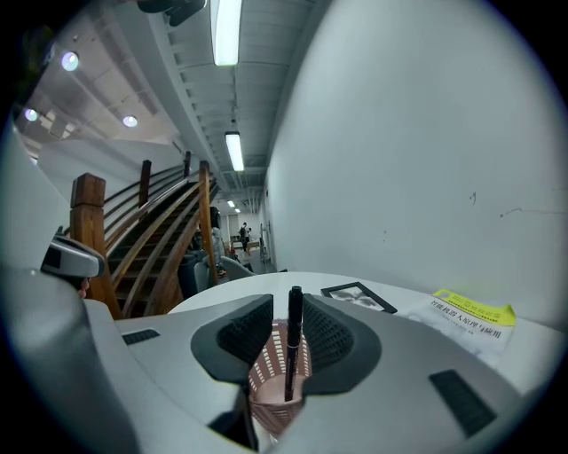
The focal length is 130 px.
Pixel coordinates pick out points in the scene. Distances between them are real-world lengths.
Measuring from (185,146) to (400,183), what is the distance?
21.967ft

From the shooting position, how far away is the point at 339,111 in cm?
46.8

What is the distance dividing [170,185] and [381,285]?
5.269m

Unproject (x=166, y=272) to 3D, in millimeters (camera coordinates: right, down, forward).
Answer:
(-1328, 493, 1160)

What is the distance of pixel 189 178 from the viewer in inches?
70.91

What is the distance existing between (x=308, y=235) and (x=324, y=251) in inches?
9.60

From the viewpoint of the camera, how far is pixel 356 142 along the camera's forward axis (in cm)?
42.2

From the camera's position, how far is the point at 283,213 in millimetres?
1753

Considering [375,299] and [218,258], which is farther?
[218,258]

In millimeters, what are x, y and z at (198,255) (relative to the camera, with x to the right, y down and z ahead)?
(-1338, 421, 1818)

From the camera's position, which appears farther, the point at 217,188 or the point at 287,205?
the point at 217,188

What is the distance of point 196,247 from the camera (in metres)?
2.645

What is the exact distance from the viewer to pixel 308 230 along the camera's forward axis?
97.5 cm

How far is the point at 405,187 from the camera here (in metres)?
0.278

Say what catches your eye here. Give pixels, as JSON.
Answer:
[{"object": "black marker", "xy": [293, 341]}, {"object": "pink mesh pen holder", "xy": [269, 377]}]

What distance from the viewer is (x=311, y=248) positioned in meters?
0.948

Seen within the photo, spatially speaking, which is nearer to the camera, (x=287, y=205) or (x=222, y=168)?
(x=287, y=205)

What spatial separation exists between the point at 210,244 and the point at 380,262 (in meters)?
2.772
